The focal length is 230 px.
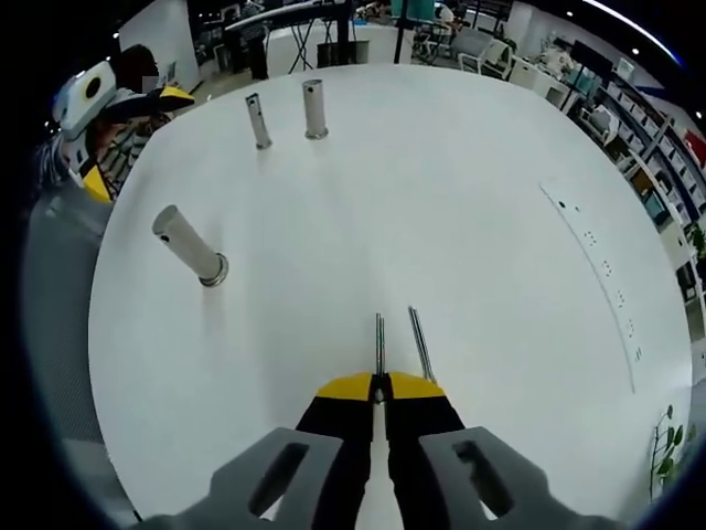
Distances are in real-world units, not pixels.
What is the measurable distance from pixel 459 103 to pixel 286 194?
12.98 inches

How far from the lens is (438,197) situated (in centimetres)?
18.5

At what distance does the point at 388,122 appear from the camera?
9.43 inches

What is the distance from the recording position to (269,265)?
0.151 meters

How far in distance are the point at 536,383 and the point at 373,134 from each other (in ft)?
0.908

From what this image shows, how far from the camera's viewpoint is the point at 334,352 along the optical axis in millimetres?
129

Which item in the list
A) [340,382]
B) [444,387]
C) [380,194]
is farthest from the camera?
[380,194]

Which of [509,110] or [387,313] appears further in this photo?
[509,110]

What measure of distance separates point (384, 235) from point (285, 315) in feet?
0.284

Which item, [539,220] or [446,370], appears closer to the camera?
[446,370]

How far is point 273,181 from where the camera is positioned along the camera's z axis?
0.187 meters

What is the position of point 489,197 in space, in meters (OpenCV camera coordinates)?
(0.115, -0.069, 0.191)

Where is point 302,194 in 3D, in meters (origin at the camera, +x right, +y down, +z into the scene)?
(-0.053, -0.062, 0.180)

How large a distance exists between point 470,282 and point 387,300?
0.199 feet

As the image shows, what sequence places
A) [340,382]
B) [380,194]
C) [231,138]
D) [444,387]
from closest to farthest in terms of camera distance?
1. [340,382]
2. [444,387]
3. [380,194]
4. [231,138]

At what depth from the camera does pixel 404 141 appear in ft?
0.724

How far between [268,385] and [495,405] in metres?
0.141

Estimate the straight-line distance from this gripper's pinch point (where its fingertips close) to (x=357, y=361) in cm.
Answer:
1.3

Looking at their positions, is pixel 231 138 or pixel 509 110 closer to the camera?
pixel 231 138

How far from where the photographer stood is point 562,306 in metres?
0.145

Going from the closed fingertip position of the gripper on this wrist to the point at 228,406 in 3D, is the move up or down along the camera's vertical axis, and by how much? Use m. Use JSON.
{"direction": "down", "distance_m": 0.023}

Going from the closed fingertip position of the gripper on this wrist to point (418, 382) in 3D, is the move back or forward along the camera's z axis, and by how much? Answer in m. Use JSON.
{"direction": "back", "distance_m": 0.030}

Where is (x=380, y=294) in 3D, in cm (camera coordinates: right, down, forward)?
(0.8, 1.5, 14.6)

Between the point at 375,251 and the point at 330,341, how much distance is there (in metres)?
0.067

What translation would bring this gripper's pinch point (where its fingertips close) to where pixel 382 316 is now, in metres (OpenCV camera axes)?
(0.005, -0.034, 0.014)

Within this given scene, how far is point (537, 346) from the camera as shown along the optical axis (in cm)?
13.1

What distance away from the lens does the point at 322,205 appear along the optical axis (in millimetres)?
175
